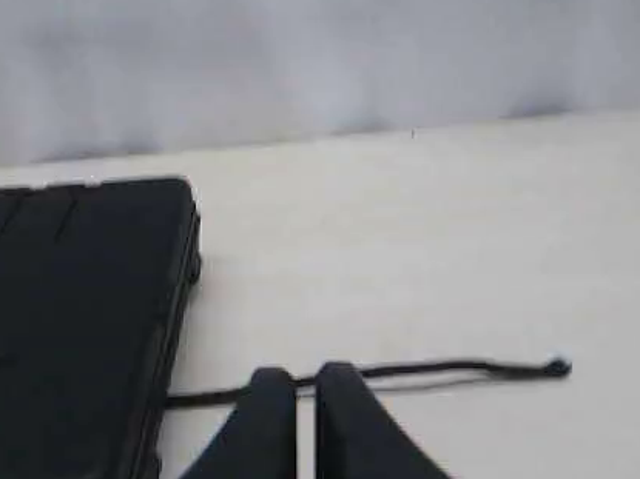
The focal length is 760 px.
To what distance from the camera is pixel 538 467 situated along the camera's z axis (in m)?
0.365

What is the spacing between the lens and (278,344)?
45.3cm

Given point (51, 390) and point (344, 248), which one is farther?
point (344, 248)

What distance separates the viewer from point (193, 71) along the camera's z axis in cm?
68.2

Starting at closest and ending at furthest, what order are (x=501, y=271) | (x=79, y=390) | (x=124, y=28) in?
(x=79, y=390)
(x=501, y=271)
(x=124, y=28)

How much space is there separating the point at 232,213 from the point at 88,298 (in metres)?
0.222

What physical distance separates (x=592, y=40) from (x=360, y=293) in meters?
0.364

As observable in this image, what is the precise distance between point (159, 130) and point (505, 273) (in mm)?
361

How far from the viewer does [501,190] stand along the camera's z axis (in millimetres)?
616

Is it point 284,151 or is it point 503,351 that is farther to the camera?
point 284,151

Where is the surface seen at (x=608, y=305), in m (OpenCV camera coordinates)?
(0.174, 0.040, 0.475)

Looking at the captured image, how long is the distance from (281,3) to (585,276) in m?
0.342

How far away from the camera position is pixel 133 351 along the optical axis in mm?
350

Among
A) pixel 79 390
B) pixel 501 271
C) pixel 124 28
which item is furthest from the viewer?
pixel 124 28

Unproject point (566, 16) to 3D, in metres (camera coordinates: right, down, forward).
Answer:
(0.215, -0.195, 0.685)

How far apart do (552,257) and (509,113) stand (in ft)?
0.798

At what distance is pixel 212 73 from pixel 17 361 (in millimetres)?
393

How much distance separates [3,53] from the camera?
0.660m

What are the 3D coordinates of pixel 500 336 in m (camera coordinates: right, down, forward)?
(0.105, 0.057, 0.452)

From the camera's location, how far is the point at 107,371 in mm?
340

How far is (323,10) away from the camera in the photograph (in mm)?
663

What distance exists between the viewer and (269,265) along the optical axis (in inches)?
20.87
